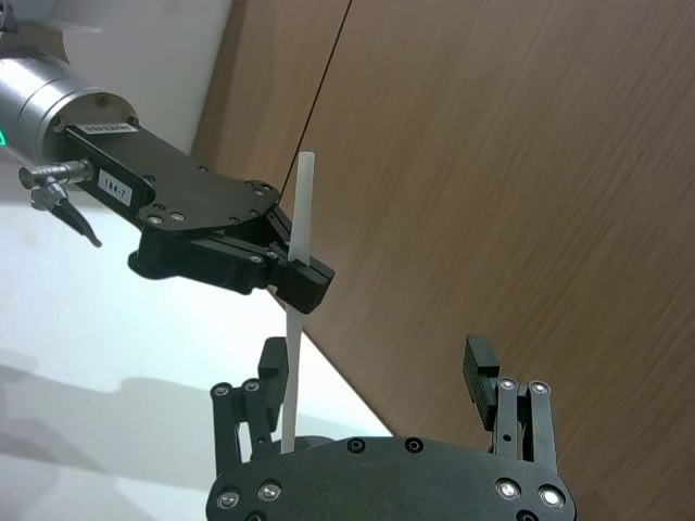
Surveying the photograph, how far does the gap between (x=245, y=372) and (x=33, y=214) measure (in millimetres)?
425

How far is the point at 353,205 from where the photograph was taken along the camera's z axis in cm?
58.8

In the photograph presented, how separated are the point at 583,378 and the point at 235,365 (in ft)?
1.237

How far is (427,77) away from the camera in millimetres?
508

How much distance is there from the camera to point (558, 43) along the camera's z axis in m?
0.399

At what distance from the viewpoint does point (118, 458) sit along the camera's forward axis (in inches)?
14.07

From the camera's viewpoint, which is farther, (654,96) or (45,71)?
(654,96)

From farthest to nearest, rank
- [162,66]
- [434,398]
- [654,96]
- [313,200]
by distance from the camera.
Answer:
[162,66] > [313,200] > [434,398] > [654,96]

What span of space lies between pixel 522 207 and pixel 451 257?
9.3 cm

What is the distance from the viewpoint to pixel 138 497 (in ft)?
1.099

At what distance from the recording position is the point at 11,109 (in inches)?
9.33

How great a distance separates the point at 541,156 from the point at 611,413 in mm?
234

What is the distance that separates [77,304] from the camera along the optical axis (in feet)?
1.655

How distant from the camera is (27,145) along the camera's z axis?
24.0 centimetres

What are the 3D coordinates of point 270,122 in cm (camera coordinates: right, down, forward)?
(-13.6, -24.2, 75.3)

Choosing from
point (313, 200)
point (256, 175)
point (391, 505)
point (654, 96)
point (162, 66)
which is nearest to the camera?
point (391, 505)

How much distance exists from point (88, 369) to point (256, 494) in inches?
16.04

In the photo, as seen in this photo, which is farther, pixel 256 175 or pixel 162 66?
pixel 162 66

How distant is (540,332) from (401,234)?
197 mm

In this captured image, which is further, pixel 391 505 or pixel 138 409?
pixel 138 409

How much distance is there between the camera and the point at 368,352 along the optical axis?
21.97 inches

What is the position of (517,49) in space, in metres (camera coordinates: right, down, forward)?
(0.171, -0.212, 0.428)

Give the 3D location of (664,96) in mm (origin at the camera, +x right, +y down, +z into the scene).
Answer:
(252, -131, 338)
